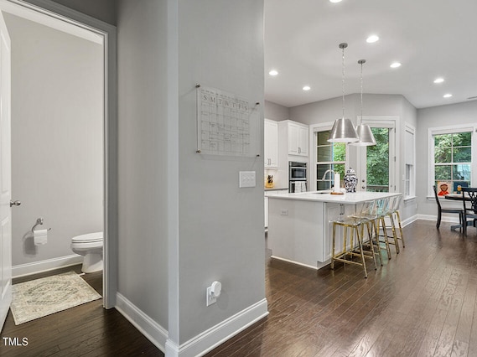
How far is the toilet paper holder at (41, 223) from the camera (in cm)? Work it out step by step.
Endpoints: (31, 228), (51, 228)
Actual size ≈ 23.4 cm
Size in the image = 51 - 31 = 20 px
Focal length ≈ 270 px
Depth = focal length * actual size / size in the image = 270 * 23.4 / 20 = 315.9 cm
